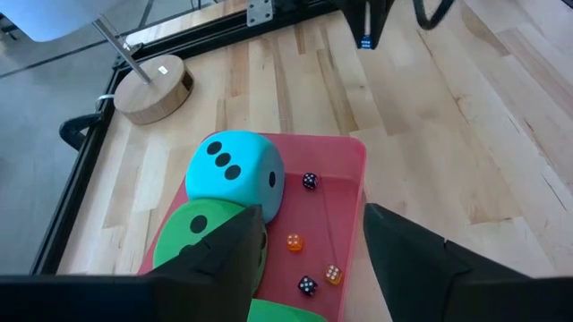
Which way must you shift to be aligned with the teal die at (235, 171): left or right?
Left

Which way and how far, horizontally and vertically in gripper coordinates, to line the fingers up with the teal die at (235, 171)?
6.1 cm to the left, 4.6 cm down

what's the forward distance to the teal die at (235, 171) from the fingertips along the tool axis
~16.1 cm

